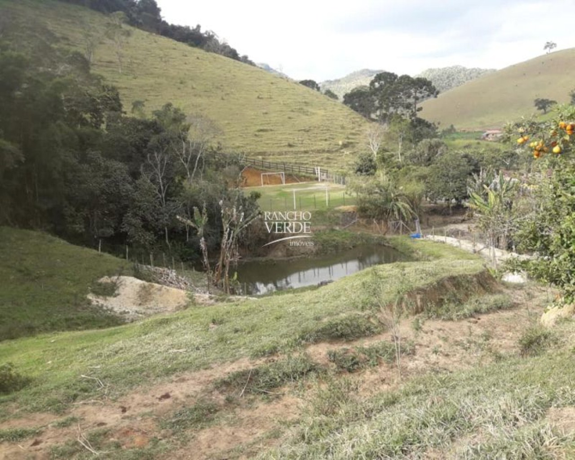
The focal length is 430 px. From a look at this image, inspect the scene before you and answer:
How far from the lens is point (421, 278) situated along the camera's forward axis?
1195 cm

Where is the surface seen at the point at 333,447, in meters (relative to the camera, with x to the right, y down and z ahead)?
(0.45, 2.14, 4.26)

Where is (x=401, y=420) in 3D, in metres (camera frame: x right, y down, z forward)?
(1.12, 1.87, 4.25)

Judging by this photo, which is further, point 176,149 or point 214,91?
point 214,91

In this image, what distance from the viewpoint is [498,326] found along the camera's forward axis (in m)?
10.4

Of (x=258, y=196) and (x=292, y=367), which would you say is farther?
(x=258, y=196)

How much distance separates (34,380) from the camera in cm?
831

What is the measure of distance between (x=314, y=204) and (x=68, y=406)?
25.9 metres

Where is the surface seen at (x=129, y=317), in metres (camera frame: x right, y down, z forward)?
(-5.36, 2.98, 14.66)

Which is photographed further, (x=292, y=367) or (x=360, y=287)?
(x=360, y=287)

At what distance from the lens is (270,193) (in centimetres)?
3703

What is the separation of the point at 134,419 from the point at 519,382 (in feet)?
17.9

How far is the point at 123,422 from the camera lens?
658 cm

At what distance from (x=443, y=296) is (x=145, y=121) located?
813 inches

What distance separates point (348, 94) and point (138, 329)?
2891 inches

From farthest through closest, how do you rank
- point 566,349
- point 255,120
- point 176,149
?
point 255,120, point 176,149, point 566,349

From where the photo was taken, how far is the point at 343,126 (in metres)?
60.6

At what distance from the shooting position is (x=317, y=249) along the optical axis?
2655 cm

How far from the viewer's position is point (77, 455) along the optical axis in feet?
18.8

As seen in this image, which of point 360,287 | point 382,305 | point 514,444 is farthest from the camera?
point 360,287

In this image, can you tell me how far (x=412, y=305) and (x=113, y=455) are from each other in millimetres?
7710

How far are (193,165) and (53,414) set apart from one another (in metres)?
23.8

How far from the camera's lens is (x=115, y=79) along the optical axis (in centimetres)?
5325
